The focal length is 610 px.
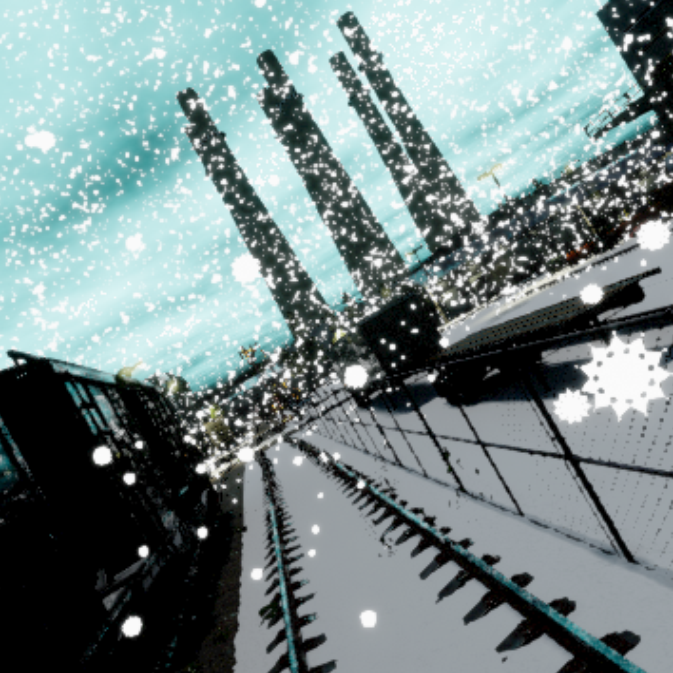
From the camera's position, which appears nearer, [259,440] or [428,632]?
[428,632]

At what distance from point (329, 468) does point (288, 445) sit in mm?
15672

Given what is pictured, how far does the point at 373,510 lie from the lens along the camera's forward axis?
422 inches

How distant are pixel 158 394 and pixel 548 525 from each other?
602 inches

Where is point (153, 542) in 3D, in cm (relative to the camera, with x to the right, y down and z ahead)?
(-291, 329, 953)

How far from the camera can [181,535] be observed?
12559 millimetres

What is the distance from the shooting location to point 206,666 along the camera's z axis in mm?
8061

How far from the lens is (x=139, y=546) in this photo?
9.26 m

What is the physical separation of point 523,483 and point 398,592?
2552 millimetres

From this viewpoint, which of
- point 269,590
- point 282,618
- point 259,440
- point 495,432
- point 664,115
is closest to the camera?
point 282,618

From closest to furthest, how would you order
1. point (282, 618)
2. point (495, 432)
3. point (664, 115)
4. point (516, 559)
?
point (516, 559), point (282, 618), point (495, 432), point (664, 115)

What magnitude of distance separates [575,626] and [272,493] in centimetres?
1553

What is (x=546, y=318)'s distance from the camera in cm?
1342

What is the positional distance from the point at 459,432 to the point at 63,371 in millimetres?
9311

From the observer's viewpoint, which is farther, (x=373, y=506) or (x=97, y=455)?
(x=373, y=506)

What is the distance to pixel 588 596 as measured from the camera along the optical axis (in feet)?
15.7

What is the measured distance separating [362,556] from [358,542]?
71cm

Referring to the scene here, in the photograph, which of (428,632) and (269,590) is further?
(269,590)

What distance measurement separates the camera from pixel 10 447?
6328 mm

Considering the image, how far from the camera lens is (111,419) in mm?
11512

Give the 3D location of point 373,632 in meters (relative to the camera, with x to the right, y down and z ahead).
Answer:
(0.39, 3.10, 6.28)

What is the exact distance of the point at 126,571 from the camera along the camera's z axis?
8857 millimetres

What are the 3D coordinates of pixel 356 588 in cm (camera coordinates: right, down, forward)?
(25, 322, 768)
